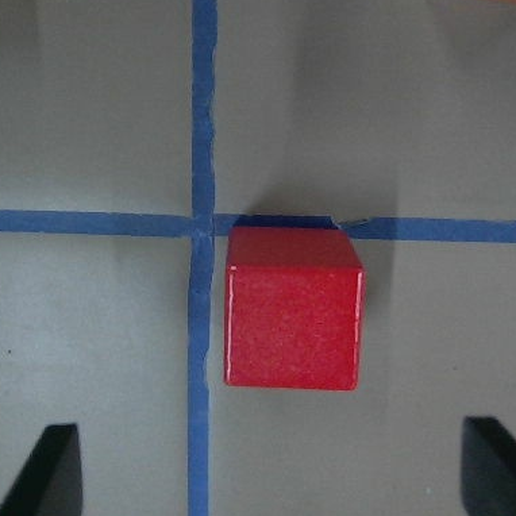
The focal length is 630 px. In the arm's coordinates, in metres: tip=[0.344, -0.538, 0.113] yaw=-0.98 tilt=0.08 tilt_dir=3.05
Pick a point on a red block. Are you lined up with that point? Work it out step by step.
Red block: pixel (293, 303)
Spot straight below the gripper: (263, 336)
Gap right in the image ≈ 0.011 m
Gap up in the image ≈ 0.012 m
Image right, in the arm's axes = (cos(yaw), sin(yaw)) = (cos(-0.98), sin(-0.98)) = (0.557, -0.830)
Image up, in the arm's axes = (-sin(yaw), cos(yaw)) = (0.830, 0.557)
Move = gap right × image right + gap up × image up = 0.011 × (0.557, -0.830) + 0.012 × (0.830, 0.557) = (0.016, -0.002) m
Target = tip + move = (0.344, -0.538) + (0.016, -0.002) = (0.360, -0.540) m
Distance to move = √(0.016² + (-0.002)²) = 0.016 m
Lined up (within 0.02 m)? 0.016 < 0.02, so yes
